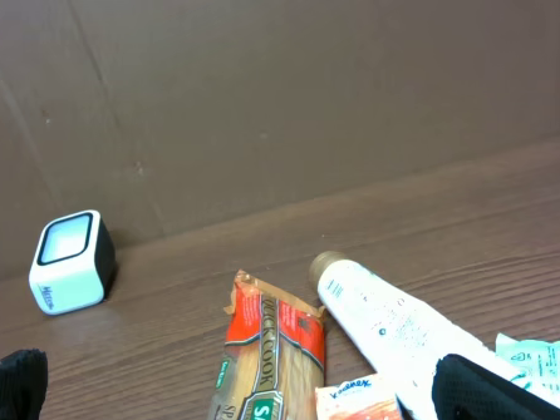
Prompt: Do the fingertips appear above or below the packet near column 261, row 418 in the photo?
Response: Above

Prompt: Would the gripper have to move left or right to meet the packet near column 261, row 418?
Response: Right

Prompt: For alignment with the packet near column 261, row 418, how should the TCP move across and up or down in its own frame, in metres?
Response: 0.012 metres to the right, then 0.128 metres down

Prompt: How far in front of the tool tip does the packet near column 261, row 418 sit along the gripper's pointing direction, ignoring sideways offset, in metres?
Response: 0.095 metres

